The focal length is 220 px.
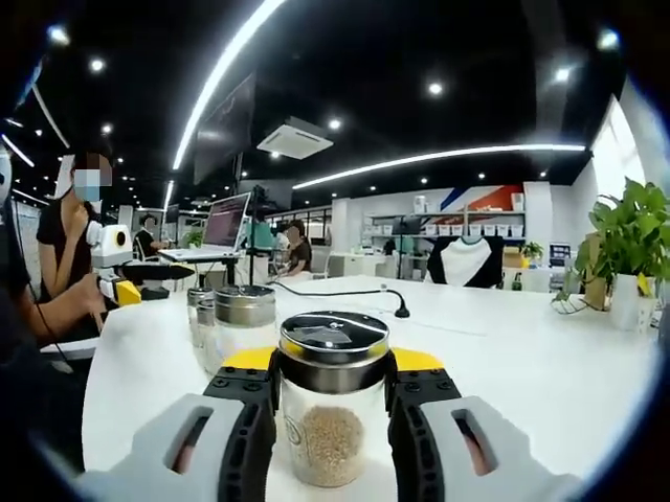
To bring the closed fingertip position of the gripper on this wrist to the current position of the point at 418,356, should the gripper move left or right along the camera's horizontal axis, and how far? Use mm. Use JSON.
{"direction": "right", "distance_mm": 30}

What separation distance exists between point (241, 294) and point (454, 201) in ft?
18.16

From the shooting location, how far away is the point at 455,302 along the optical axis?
24.35 inches

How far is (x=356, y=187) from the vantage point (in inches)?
227.36

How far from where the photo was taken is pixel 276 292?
72.9 cm

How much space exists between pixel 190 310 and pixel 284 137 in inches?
128.11

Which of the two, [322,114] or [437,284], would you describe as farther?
[322,114]

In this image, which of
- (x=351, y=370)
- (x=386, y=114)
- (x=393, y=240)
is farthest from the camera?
(x=393, y=240)

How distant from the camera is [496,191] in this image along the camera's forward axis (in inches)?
152.08

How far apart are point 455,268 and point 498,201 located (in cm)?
427.9

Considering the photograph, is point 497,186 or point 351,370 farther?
point 497,186

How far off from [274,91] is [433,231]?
436.3 centimetres

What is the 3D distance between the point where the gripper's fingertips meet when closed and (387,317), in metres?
0.40

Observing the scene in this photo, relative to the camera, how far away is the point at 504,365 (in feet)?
0.71

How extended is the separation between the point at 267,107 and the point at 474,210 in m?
4.54

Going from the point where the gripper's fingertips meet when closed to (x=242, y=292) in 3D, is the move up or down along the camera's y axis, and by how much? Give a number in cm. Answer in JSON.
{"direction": "up", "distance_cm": 2.2}

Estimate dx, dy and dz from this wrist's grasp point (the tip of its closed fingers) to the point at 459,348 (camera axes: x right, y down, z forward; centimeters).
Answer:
(20.0, 10.9, 17.4)

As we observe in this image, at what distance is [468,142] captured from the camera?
3142 millimetres

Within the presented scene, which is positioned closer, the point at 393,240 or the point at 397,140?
the point at 397,140

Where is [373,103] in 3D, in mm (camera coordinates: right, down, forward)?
(566, -2083, 2563)

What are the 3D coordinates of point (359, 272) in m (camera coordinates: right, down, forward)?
(0.430, 0.342, 3.538)

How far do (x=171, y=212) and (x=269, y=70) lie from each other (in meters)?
3.27

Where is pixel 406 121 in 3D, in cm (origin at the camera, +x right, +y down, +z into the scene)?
(116.4, -204.4, 292.0)

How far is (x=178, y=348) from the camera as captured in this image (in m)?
0.25

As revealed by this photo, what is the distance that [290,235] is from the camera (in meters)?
2.53

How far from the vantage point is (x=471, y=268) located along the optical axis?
0.95m

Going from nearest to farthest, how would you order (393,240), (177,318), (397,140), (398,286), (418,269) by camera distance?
(177,318) < (398,286) < (397,140) < (418,269) < (393,240)
